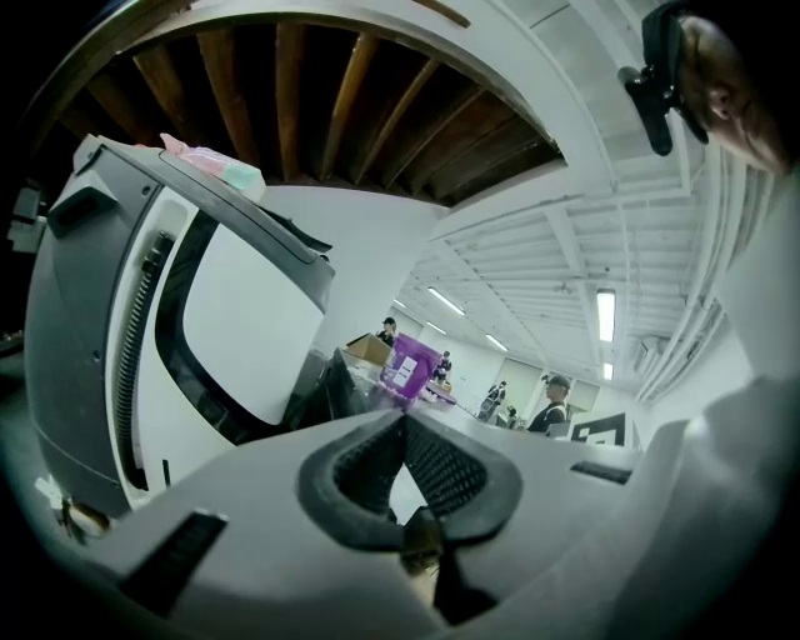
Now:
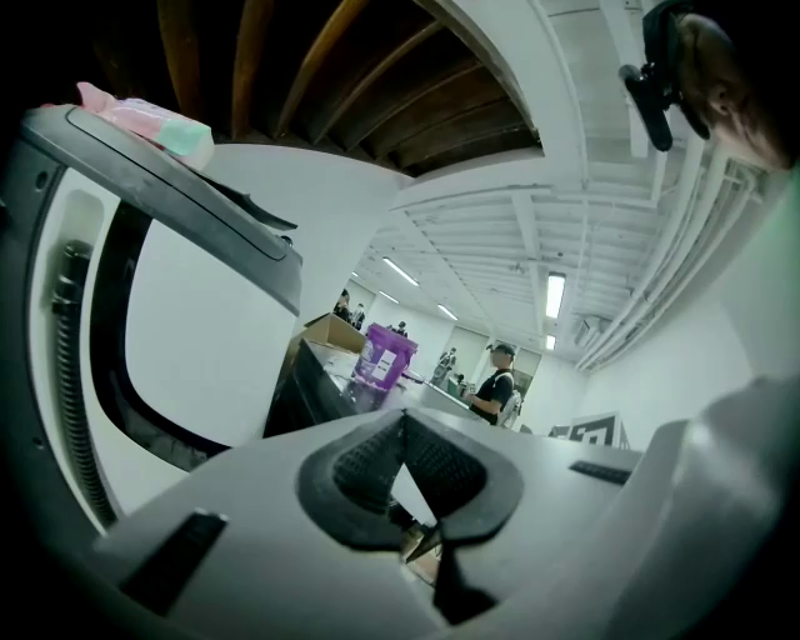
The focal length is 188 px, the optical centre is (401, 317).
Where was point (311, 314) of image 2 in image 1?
[353, 335]
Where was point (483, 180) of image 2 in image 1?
[514, 201]
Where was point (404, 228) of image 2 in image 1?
[447, 257]
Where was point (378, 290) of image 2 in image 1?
[425, 321]
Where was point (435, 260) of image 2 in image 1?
[480, 288]
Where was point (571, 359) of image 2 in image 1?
[631, 389]
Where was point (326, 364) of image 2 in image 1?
[352, 368]
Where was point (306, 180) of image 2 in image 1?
[351, 216]
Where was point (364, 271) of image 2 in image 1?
[410, 302]
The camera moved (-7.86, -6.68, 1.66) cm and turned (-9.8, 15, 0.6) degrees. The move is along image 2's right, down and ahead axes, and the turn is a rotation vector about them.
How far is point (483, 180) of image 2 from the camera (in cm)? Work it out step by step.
Match in image 1: (514, 201)
Lens distortion: too large to triangulate
Depth ~ 122.2 cm
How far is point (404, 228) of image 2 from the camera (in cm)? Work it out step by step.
Match in image 1: (447, 257)
Lens distortion: small
With the camera's turn undone = (447, 257) rotated by (9.8, -15, -0.6) degrees = (397, 221)
Parallax in x = 397 - 404 = -7 px, too small to triangulate
Depth ~ 283.4 cm
